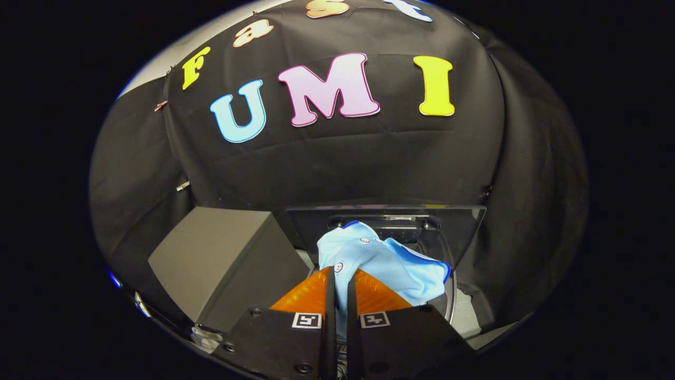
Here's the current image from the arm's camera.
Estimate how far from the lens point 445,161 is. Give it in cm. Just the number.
62.4

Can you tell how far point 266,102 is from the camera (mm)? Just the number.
568

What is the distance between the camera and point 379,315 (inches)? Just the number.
2.5

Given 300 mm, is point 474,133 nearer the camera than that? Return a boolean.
False

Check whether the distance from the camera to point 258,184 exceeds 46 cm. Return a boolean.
True

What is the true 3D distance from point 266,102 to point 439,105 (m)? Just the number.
0.705

